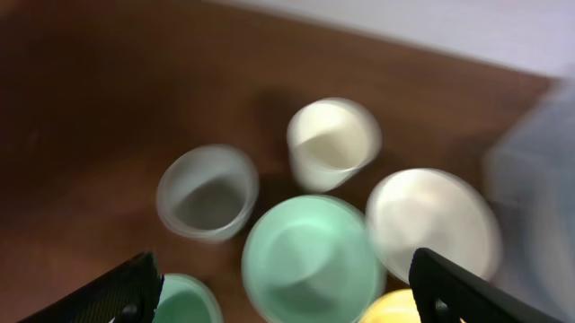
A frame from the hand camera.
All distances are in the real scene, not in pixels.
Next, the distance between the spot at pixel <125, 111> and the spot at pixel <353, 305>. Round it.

35cm.

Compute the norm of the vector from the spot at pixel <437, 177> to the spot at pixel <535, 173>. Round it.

17cm.

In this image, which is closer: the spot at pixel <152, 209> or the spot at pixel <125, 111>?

The spot at pixel <152, 209>.

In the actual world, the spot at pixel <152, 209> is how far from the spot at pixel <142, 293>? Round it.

26cm.

